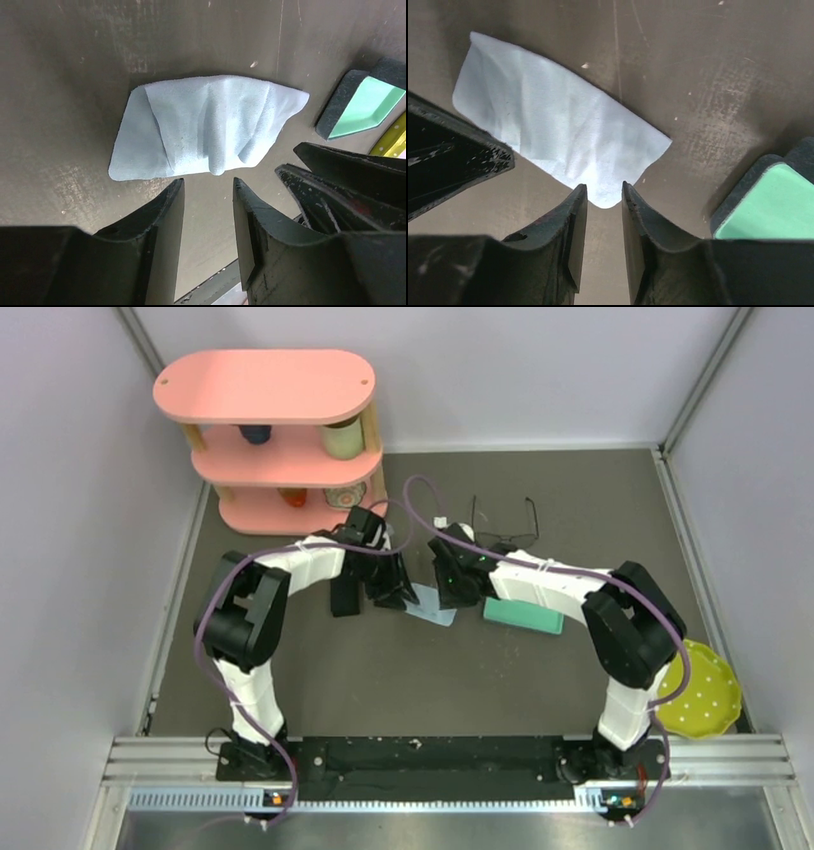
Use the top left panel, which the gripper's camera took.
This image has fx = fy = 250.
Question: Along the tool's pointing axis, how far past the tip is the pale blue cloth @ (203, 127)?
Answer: 1 inch

